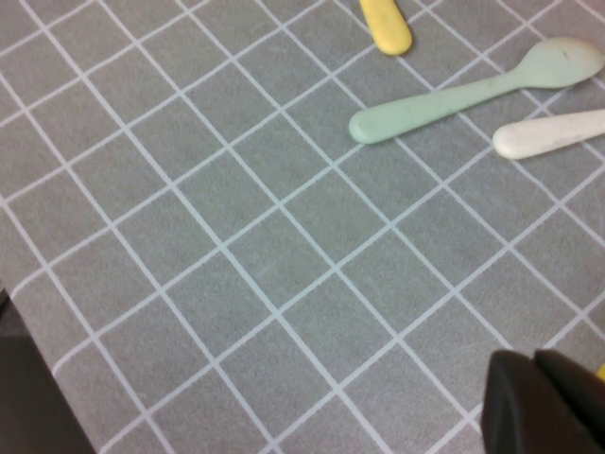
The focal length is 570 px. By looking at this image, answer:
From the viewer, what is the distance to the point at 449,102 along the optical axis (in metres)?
0.335

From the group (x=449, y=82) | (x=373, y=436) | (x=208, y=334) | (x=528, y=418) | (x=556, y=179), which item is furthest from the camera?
(x=449, y=82)

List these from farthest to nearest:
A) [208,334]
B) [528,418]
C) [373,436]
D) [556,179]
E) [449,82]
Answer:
[449,82]
[556,179]
[208,334]
[373,436]
[528,418]

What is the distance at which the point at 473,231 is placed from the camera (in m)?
0.309

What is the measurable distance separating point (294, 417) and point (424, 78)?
21.1cm

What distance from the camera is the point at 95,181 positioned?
327mm

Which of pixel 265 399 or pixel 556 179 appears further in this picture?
pixel 556 179

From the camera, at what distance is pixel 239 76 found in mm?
352

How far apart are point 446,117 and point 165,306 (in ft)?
0.630

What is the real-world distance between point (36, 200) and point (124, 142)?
5.9 centimetres

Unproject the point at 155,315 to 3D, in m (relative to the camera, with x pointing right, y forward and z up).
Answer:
(-0.075, 0.297, -0.039)

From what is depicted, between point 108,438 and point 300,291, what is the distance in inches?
4.56

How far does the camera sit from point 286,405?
0.912 ft

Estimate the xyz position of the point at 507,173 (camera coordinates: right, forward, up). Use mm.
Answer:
(115, 322, 37)

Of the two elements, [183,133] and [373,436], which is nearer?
[373,436]

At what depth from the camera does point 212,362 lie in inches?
11.30

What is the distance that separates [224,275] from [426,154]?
133 millimetres

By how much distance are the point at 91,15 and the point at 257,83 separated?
0.400 feet

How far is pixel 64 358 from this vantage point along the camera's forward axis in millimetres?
290

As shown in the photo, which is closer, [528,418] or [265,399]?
[528,418]

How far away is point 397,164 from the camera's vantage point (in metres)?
0.326

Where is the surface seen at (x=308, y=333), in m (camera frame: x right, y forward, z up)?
(0.004, 0.291, -0.047)

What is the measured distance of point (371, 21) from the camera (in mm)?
361
